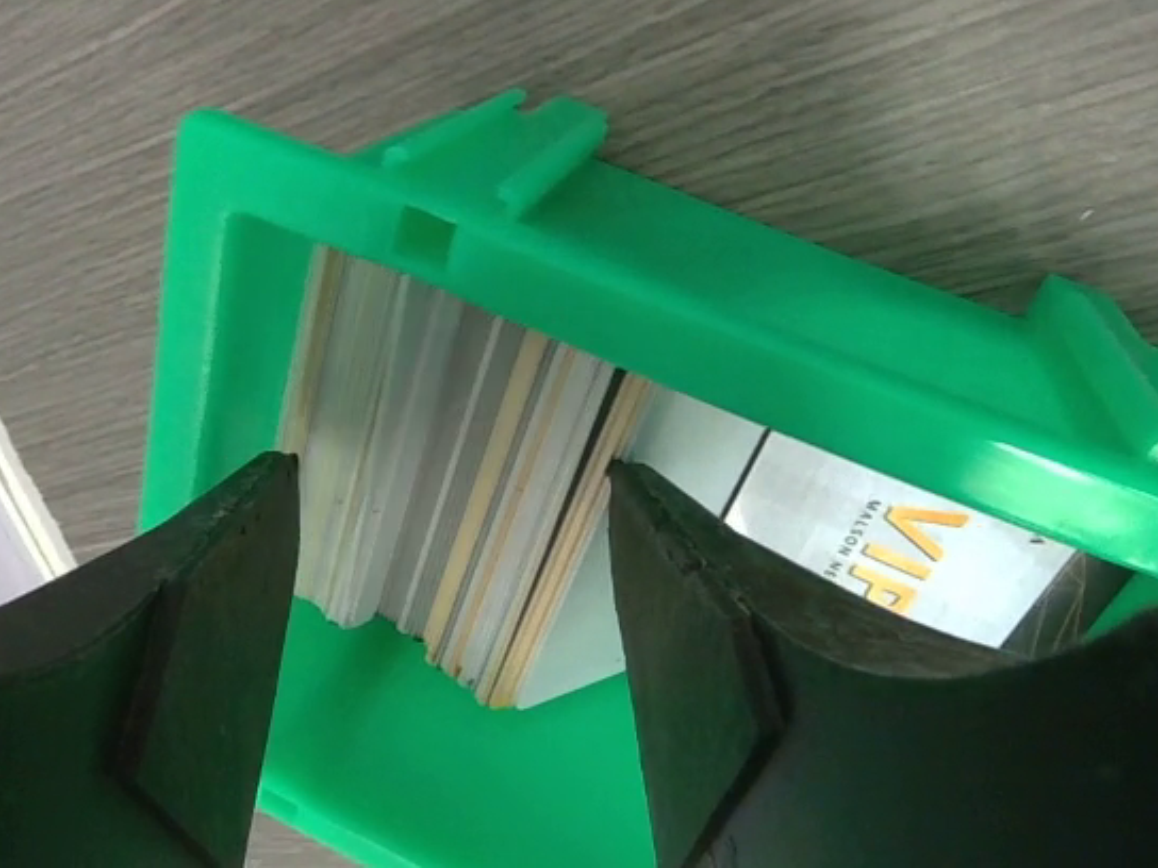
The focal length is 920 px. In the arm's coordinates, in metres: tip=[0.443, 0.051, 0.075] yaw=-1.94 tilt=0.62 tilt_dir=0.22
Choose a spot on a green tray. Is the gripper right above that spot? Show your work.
Green tray: pixel (1084, 430)
Going straight down, the gripper lands at: (480, 438)
Gap right in the picture ≈ 0.082 m
Gap up in the picture ≈ 0.026 m
Picture right, in the arm's axes = (cos(yaw), sin(yaw)) = (cos(-1.94), sin(-1.94)) = (-0.361, -0.933)
Picture up, in the arm's axes = (-sin(yaw), cos(yaw)) = (0.933, -0.361)
Move = gap right × picture right + gap up × picture up = 0.082 × (-0.361, -0.933) + 0.026 × (0.933, -0.361) = (-0.005, -0.086) m
Goal = tip + move = (0.443, 0.051) + (-0.005, -0.086) = (0.438, -0.035) m
Length of the move = √((-0.005)² + (-0.086)²) = 0.086 m
Lined up (within 0.02 m)? 0.086 ≥ 0.02, so no
